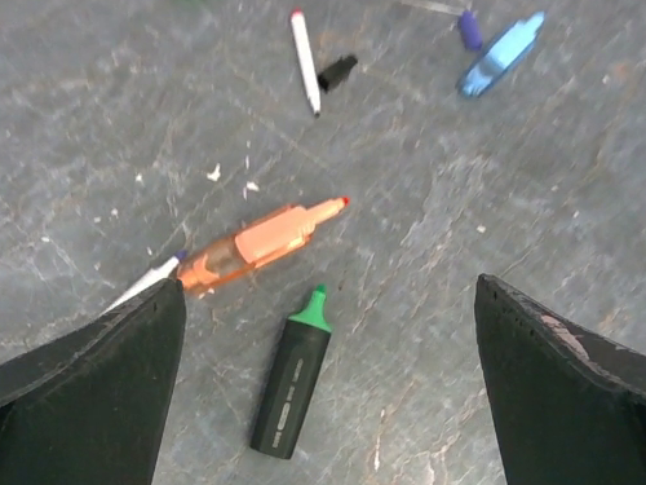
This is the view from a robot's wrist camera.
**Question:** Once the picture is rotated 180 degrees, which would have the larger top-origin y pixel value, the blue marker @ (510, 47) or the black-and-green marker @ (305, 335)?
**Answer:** the blue marker

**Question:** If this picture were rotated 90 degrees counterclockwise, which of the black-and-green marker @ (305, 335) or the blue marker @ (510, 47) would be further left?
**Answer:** the blue marker

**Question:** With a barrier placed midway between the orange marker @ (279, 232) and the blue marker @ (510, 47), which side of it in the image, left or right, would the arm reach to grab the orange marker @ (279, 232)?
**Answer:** left

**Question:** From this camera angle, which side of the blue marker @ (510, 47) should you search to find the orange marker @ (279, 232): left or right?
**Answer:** left

